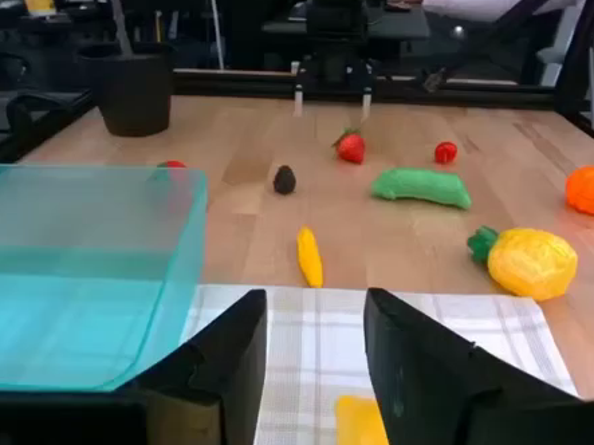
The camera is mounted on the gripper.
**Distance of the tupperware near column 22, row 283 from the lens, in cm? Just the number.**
30.1

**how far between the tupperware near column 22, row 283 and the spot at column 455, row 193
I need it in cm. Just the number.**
37.1

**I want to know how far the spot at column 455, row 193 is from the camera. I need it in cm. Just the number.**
41.4

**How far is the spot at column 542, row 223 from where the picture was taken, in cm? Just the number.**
41.0

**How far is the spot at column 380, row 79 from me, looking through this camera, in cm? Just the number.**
73.4

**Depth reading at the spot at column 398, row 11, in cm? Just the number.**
120.7

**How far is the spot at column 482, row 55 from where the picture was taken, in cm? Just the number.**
70.5

